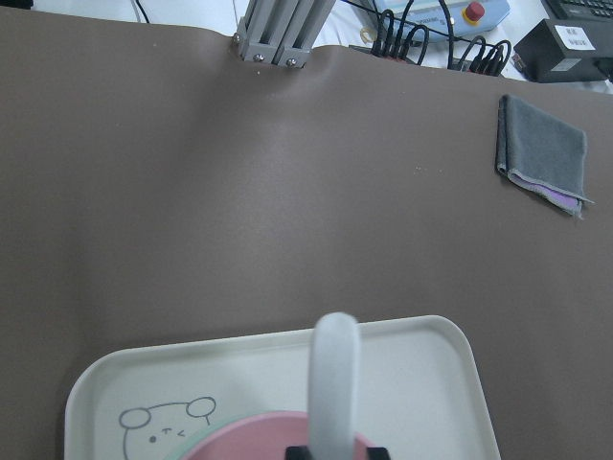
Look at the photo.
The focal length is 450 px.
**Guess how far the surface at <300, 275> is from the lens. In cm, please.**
36.0 cm.

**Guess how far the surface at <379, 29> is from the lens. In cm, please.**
56.4 cm.

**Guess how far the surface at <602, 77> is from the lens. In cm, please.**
80.8 cm.

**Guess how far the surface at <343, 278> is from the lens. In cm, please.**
37.5 cm.

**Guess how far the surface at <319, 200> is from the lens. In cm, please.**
39.5 cm.

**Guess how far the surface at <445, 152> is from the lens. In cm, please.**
47.8 cm.

